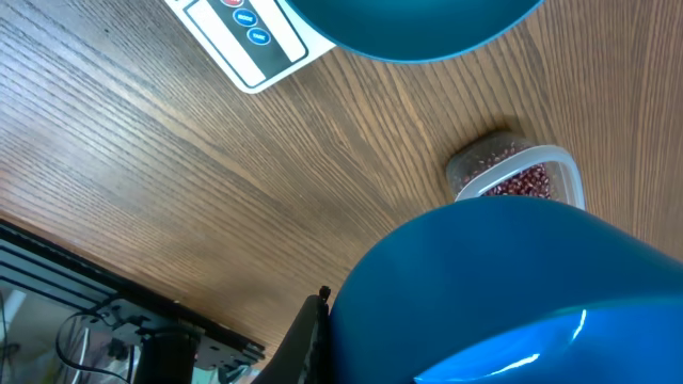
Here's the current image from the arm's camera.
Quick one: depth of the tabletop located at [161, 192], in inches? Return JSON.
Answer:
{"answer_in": 13.0}
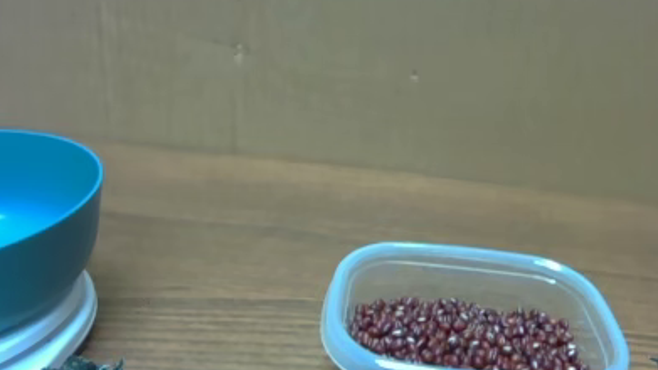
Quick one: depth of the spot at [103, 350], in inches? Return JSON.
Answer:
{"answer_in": 13.9}
